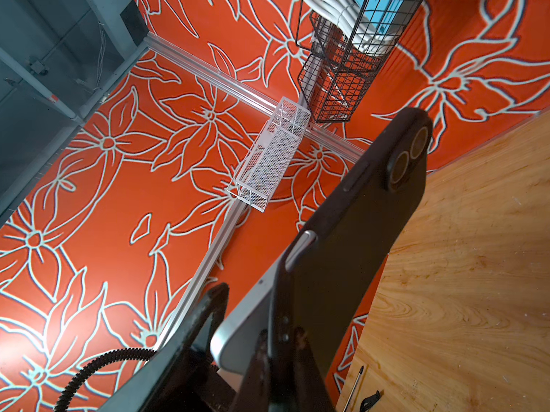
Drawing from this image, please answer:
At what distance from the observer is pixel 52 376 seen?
0.581 metres

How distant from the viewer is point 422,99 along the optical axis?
1.649 ft

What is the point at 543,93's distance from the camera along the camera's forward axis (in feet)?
1.251

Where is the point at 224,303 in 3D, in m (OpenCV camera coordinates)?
(-0.028, 0.051, 0.137)

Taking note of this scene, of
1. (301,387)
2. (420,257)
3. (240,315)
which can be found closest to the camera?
(301,387)

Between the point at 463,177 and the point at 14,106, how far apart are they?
3.249m

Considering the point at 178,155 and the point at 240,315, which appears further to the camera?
the point at 178,155

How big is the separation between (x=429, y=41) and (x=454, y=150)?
0.265 metres

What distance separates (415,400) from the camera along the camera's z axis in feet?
1.177

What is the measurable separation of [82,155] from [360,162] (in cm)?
83.6

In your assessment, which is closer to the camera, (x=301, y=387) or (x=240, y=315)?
(x=301, y=387)

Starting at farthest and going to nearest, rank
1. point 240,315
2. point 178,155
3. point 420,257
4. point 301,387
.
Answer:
point 178,155 → point 420,257 → point 240,315 → point 301,387

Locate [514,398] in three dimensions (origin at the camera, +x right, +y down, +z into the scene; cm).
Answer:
(24.9, 18.7, 24.7)

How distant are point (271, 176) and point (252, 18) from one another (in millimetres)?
341

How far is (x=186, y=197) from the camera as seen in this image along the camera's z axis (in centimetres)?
69.8

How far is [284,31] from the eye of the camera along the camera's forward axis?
0.526 m

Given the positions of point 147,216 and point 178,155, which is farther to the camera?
point 178,155

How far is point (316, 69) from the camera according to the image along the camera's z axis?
1.760 feet

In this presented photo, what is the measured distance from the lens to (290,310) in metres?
0.084

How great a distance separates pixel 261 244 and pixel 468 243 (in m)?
0.464

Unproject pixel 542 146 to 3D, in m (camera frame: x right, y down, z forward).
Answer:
(0.400, -0.083, 0.347)

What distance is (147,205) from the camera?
68.5 cm

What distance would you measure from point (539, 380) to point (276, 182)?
516mm
